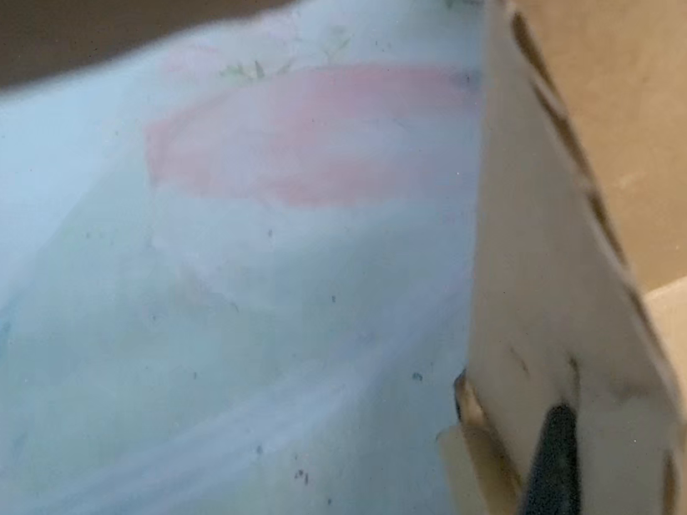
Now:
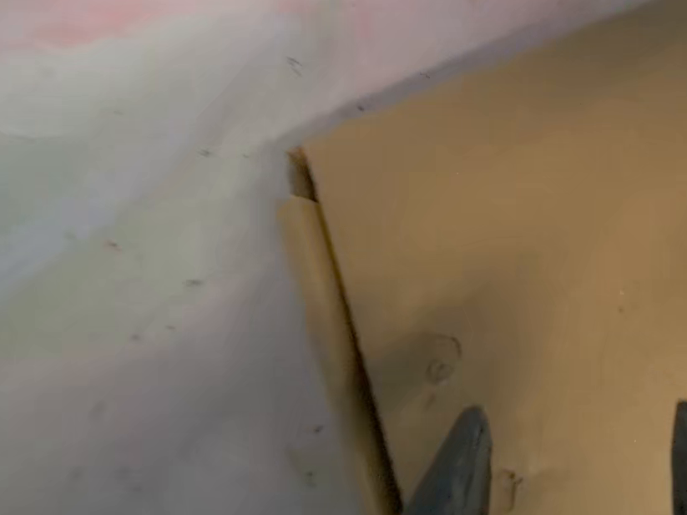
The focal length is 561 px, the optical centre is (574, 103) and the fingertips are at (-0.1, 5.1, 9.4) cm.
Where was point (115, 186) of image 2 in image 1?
[316, 393]
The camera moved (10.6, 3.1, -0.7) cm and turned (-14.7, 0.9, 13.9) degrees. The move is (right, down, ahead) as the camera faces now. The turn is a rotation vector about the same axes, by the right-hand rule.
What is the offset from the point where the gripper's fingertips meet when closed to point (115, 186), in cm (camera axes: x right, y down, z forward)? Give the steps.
Match in image 1: (316, 393)
Lens distortion: small
Without the rotation = (316, 393) rotated by (14.7, -0.9, -13.9) degrees = (386, 279)
Shift in x = 386 - 115 = 271 px
Pixels from centre = 386 - 574 = -188 px
Depth = (focal length × move right - pixels from centre × move ahead) / shift = (561 × 10.6 - (-188) × (-0.7)) / 271 = (5946.6 - 131.6) / 271 = 5815 / 271 = 21.5 cm
Right of the camera ≈ -17.6 cm
Down from the camera ≈ 2.9 cm
From the fingertips = (right, down, depth) - fingertips = (-17.6, 2.9, 21.5) - (-0.1, 5.1, 9.4) = (-17.5, -2.2, 12.1) cm
If I closed now, would that point be between the fingertips? no
